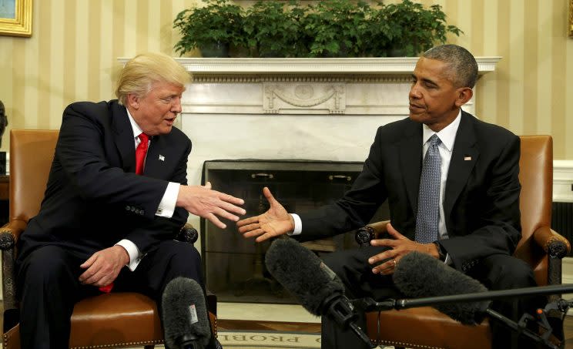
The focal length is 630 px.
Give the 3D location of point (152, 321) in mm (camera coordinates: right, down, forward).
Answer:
(-472, 516, 2217)

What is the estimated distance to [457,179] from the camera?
8.20ft

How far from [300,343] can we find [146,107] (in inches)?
62.5

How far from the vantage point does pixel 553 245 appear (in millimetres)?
2398

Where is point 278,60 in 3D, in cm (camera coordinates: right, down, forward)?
(-5, -77, 429)

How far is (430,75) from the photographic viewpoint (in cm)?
263

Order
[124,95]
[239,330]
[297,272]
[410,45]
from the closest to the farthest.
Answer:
[297,272], [124,95], [239,330], [410,45]

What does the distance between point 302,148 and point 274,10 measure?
99 centimetres

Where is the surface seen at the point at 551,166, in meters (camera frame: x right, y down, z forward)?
(1.20, -0.03, 2.86)

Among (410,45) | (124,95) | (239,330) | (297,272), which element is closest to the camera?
(297,272)

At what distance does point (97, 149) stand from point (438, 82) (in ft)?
4.59

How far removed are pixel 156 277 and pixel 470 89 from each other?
4.91ft

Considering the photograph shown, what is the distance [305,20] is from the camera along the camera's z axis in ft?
14.3

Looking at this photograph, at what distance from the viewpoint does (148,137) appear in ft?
8.58

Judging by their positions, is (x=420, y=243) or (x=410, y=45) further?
(x=410, y=45)

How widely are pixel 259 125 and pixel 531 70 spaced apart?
1989 mm

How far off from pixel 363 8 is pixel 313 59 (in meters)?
0.56

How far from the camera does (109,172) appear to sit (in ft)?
7.56

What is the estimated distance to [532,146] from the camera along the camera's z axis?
2.84 meters

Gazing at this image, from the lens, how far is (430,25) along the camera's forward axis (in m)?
4.29

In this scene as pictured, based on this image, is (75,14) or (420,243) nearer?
(420,243)

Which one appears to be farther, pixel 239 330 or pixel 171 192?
pixel 239 330

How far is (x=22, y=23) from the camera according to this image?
185 inches
